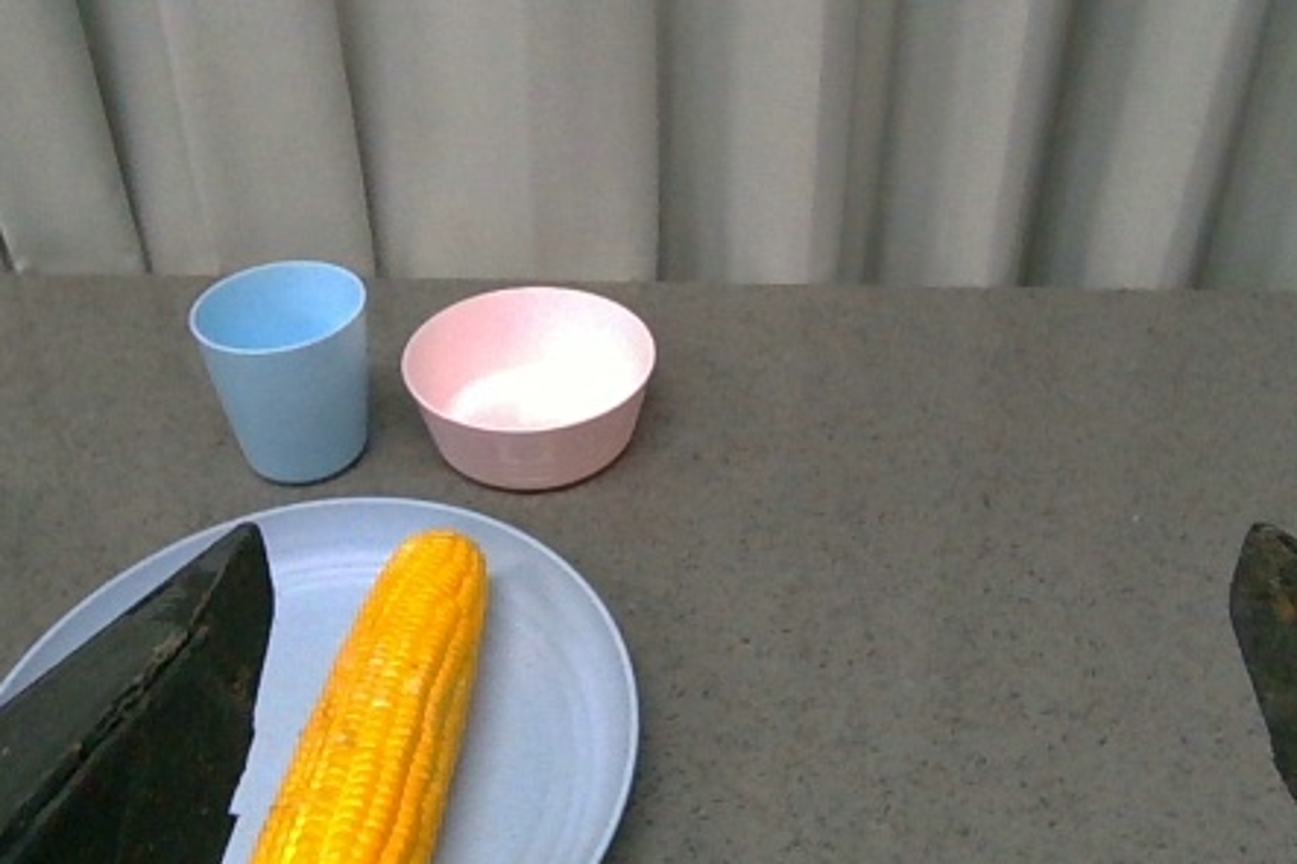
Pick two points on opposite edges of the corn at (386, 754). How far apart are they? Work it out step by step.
True size ≈ 4.8 cm
Opposite edges: (310, 726), (452, 779)
Size in pixels = √((452 − 310)² + (779 − 726)²) = 152 px
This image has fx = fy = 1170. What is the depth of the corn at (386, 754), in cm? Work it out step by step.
Distance = focal length × true size / size in pixels = 1170 × 4.8 / 152 = 36.9 cm
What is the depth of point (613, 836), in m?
0.385
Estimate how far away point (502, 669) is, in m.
0.437
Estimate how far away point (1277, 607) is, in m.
0.092
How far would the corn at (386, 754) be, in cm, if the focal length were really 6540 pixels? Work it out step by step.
Distance = focal length × true size / size in pixels = 6540 × 4.8 / 152 = 206.5 cm
